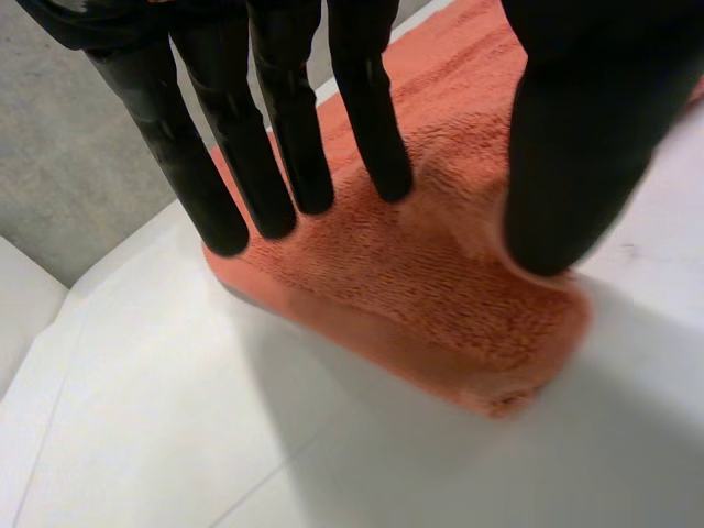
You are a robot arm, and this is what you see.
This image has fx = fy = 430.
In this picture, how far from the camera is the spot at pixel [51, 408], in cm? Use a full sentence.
The spot at pixel [51, 408] lies at roughly 25.8cm from the camera.
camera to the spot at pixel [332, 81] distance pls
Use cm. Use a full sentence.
The camera is separated from the spot at pixel [332, 81] by 59.6cm.
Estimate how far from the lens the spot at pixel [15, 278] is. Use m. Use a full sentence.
From the lens, the spot at pixel [15, 278] is about 0.476m away.
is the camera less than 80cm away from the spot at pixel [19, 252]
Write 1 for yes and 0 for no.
1
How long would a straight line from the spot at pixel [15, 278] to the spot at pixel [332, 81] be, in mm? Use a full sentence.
Measured point to point, the spot at pixel [15, 278] and the spot at pixel [332, 81] are 456mm apart.
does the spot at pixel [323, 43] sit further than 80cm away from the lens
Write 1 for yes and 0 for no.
0
